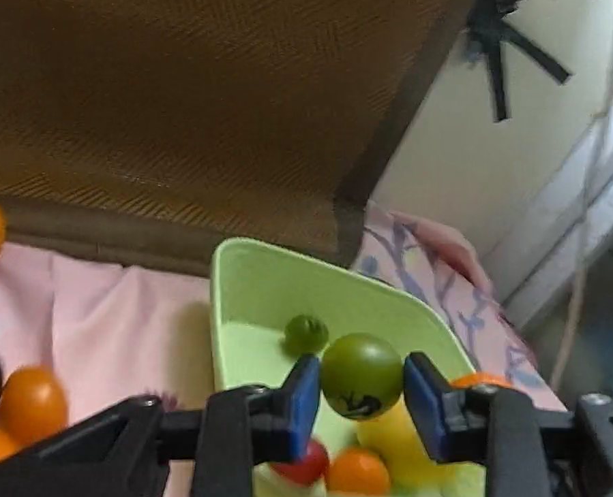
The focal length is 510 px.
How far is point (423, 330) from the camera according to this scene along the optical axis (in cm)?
33.8

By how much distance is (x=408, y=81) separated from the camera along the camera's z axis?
0.383 m

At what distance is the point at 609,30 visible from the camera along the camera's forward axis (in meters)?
0.441

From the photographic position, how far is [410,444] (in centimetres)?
23.1

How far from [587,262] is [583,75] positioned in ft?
0.780

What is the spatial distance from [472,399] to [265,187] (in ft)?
1.032

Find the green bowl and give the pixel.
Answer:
(247, 284)

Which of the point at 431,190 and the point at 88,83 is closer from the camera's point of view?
the point at 88,83

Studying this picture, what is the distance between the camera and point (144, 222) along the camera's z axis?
1.081 ft

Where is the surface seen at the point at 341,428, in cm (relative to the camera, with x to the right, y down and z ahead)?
(1.8, 9.9, 26.5)

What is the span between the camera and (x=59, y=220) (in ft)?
0.960

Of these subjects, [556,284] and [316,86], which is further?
[556,284]

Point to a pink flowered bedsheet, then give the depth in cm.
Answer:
[97,297], 25.9 cm

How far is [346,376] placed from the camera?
5.45 inches

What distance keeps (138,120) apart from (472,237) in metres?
0.420

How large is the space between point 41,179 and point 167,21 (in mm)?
131

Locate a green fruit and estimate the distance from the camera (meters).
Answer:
(362,376), 0.138 meters

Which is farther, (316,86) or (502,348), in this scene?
(502,348)

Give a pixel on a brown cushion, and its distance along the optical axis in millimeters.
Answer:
(193, 18), 293 millimeters

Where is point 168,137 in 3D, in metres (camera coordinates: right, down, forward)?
(-0.098, -0.077, 0.340)

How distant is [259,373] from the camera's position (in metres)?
0.286
